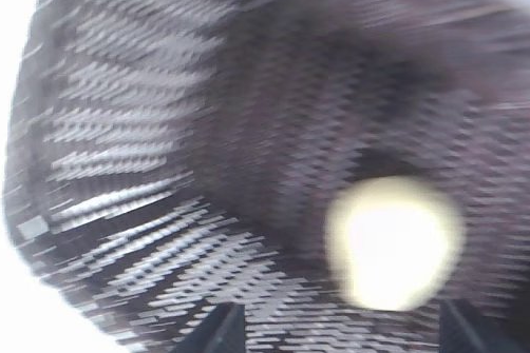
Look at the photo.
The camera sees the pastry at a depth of 261 mm.
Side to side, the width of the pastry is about 68 mm.
